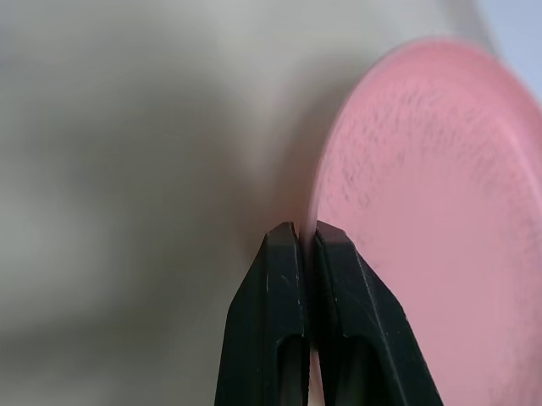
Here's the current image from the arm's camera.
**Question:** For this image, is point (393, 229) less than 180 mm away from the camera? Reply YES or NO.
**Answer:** YES

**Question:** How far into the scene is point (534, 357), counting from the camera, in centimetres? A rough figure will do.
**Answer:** approx. 18 cm

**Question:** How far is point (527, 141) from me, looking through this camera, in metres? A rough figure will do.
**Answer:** approx. 0.19 m

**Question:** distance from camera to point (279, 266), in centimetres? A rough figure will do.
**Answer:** approx. 7 cm

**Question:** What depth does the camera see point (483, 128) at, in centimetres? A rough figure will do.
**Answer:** approx. 18 cm

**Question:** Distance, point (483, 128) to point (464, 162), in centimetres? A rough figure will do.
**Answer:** approx. 3 cm

